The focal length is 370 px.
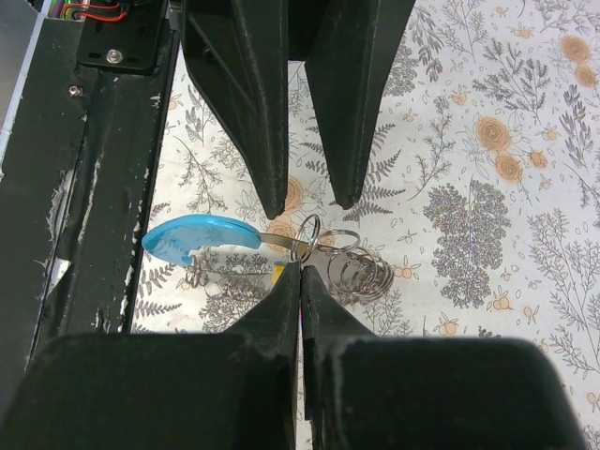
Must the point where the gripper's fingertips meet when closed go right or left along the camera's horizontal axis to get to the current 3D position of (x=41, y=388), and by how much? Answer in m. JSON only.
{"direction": "left", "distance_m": 0.022}

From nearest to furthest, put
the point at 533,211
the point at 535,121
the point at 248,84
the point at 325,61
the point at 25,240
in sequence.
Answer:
the point at 248,84 → the point at 325,61 → the point at 25,240 → the point at 533,211 → the point at 535,121

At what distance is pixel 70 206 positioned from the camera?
306 millimetres

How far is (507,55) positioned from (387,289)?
31.7 cm

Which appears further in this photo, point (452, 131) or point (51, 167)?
point (452, 131)

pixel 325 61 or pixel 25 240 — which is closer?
pixel 325 61

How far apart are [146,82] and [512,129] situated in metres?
0.38

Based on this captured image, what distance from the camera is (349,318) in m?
0.09

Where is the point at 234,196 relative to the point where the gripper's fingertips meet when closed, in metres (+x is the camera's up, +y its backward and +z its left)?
(0.048, -0.179, 0.061)

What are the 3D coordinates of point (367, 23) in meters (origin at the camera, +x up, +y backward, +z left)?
(0.068, -0.120, -0.021)

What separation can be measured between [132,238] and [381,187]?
0.745 ft

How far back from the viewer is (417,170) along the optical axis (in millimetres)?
361

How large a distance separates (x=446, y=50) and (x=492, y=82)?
63 millimetres

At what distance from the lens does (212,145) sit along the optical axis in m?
0.34

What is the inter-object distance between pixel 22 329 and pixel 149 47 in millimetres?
271

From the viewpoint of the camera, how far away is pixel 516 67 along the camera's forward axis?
417 mm

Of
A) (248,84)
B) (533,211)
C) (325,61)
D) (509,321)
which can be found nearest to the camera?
(248,84)

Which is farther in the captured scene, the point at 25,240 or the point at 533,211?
the point at 533,211

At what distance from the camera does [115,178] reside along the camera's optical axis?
1.047 feet

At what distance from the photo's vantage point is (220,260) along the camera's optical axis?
1.020 ft

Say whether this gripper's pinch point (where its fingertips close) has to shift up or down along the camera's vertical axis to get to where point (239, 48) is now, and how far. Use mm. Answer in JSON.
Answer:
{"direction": "up", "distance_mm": 82}

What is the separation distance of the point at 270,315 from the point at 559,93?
475 mm

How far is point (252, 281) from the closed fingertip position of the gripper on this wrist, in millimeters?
168

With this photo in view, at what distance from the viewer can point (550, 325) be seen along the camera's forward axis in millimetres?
333

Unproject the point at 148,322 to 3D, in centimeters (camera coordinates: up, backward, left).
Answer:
(-7.4, -29.0, 12.3)

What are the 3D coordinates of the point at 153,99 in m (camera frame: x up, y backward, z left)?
(0.123, -0.346, 0.142)

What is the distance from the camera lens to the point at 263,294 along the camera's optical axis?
0.31 meters
